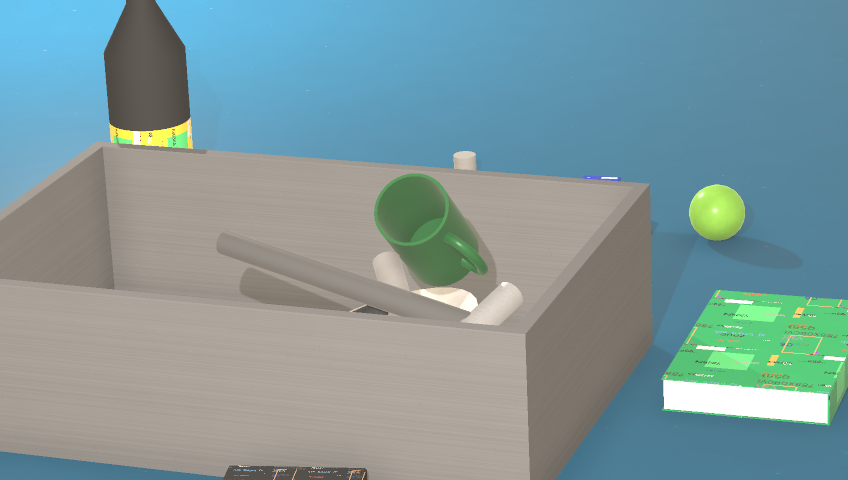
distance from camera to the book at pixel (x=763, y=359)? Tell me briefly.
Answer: Somewhere near 9.3 feet.
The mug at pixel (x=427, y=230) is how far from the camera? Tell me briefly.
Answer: Approximately 9.4 feet.
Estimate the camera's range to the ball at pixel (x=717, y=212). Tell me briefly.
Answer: Approximately 10.5 feet.
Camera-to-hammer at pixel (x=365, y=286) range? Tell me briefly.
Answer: 9.0 feet.
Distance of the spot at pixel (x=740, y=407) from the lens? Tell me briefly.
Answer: Roughly 9.1 feet.
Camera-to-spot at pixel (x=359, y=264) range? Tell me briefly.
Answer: The depth is 9.9 feet.
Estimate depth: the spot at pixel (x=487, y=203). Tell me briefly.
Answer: Maybe 9.7 feet.
